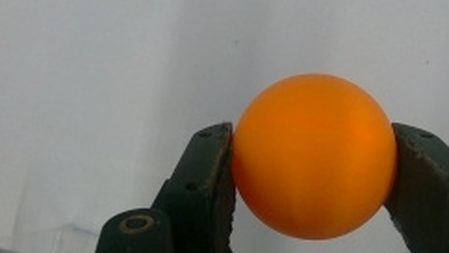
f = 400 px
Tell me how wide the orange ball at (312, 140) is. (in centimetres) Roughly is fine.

Around 3 centimetres across.

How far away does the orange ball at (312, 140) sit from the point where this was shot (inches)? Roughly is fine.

About 3 inches from the camera.

